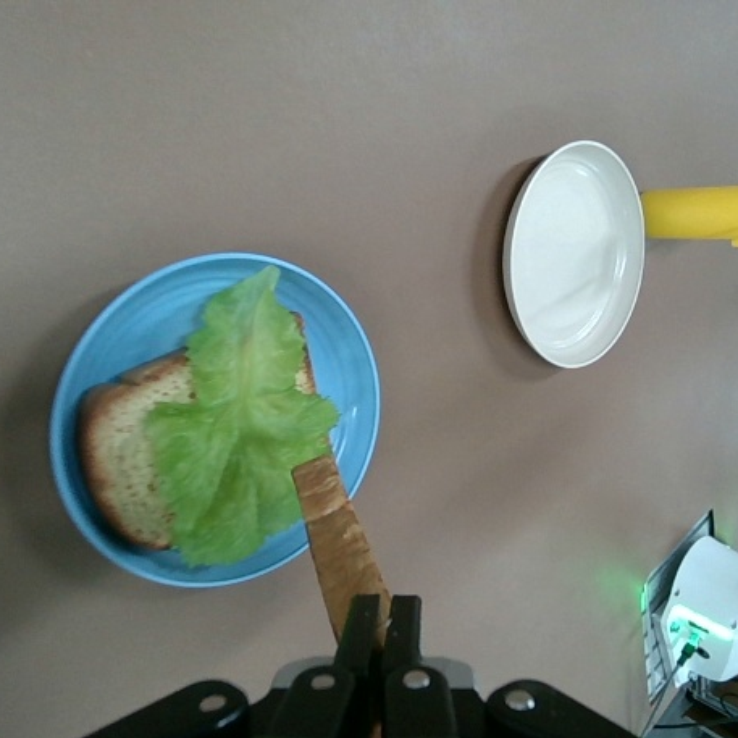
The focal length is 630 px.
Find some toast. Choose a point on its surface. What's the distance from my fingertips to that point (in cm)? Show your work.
Where the fingertips would meet: pixel (384, 630), depth ≈ 16.4 cm
Toast: pixel (115, 448), depth ≈ 32.9 cm
Forward = object depth − fingertip depth = 32.9 − 16.4 = 16.5 cm
Right of the fingertips ≈ -15.2 cm
Down from the fingertips ≈ -3.4 cm
Straight-line distance = √(forward² + right² + down²) = √(16.5² + (-15.2)² + (-3.4)²) = 22.7 cm
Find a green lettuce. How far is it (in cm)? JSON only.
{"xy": [230, 448], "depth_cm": 35.3}
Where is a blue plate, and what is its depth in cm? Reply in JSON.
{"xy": [150, 318], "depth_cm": 34.6}
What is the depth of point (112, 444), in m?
0.328
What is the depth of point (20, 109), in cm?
29.6
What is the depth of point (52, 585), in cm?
34.2
